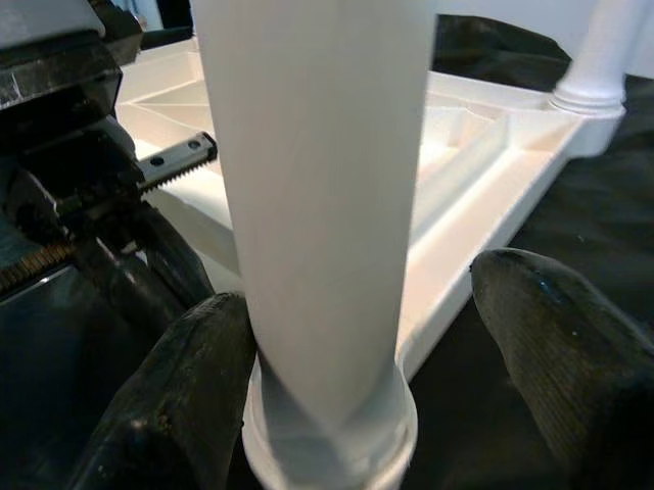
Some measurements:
* **direct distance the surface at (x=203, y=137)–the surface at (x=251, y=401):** 5 inches
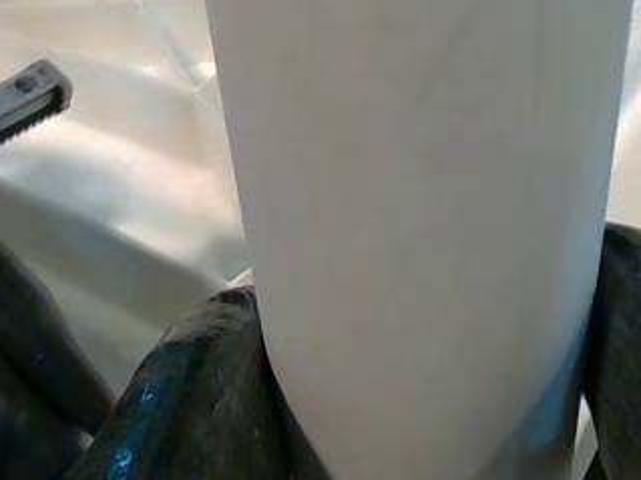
* **direct distance the surface at (x=487, y=33)–the surface at (x=601, y=254):** 1 inch
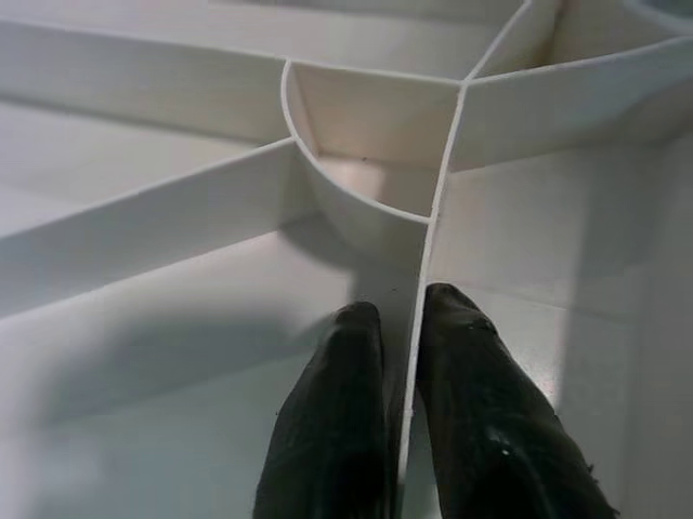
* **direct distance the surface at (x=606, y=240)–the surface at (x=82, y=39):** 6 inches
